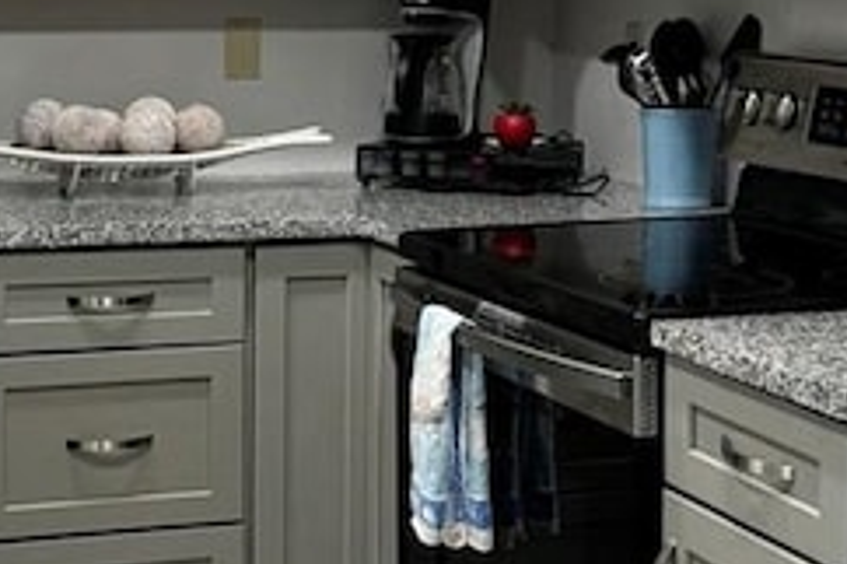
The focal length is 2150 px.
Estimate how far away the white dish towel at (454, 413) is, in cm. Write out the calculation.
Edges: (445, 307), (451, 551)
Actual size ≈ 35.0 cm
Apparent size = √((451 - 445)² + (551 - 307)²) = 244 px
Distance = focal length × actual size / apparent size = 2150 × 35.0 / 244 = 308.4 cm
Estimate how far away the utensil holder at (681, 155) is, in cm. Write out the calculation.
Edges: (681, 107), (681, 217)
Actual size ≈ 18.4 cm
Apparent size = 217 - 107 = 110 px
Distance = focal length × actual size / apparent size = 2150 × 18.4 / 110 = 359.6 cm
